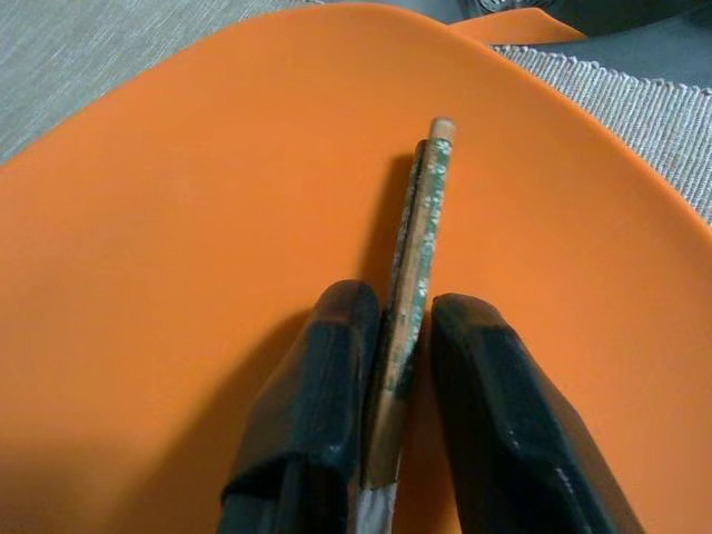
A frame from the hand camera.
Can you tell me which is farther away, the surface at (235,378) or the surface at (346,324)?
A) the surface at (235,378)
B) the surface at (346,324)

A)

Can you tell me which is farther away, the surface at (631,139) or the surface at (501,277)?
A) the surface at (501,277)
B) the surface at (631,139)

B)

If I'm looking through this camera, how far away is the chopsticks at (414,278)?
A) 4 inches
B) 2 inches

A)

what is distance of the surface at (164,426) to the camera
A) 2 inches
B) 4 inches

B)

